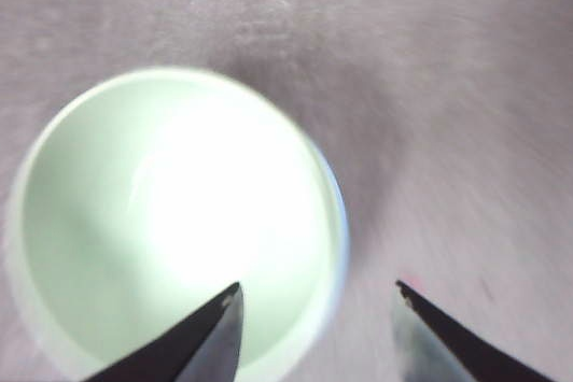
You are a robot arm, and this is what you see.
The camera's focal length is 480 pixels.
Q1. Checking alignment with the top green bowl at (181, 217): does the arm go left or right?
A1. Left

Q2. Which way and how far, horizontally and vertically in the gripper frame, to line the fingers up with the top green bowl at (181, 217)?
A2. 75 millimetres left / 32 millimetres down

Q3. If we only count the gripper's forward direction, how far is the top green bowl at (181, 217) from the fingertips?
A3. 129 millimetres

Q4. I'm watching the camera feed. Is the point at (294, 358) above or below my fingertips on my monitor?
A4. Below

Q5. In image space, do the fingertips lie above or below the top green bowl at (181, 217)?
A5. Below

